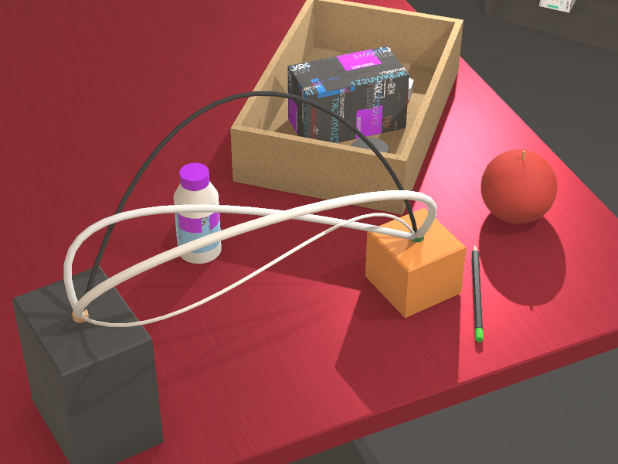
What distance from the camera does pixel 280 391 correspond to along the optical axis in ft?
3.989

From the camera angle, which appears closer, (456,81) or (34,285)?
(34,285)

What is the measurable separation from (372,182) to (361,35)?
1.002 ft

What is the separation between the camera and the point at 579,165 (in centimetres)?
246.4

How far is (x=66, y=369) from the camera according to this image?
104.9 cm

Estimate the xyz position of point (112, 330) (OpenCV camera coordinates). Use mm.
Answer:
(-167, 84, 1083)

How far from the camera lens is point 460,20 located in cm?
158.1

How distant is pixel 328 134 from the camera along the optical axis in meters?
1.495

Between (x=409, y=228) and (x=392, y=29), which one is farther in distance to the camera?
(x=392, y=29)

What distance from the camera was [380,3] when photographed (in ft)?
5.760

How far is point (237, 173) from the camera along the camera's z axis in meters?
1.449

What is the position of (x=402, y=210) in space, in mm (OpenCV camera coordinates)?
(104, -24, 1411)

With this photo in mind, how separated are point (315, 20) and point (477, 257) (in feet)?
1.473

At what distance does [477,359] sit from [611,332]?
14.4 cm

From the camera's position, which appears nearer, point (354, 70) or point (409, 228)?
point (409, 228)

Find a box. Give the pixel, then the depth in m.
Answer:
[349, 93], 1.468 m

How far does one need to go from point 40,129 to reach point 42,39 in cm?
20.1

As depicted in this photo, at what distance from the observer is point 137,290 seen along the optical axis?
52.01 inches
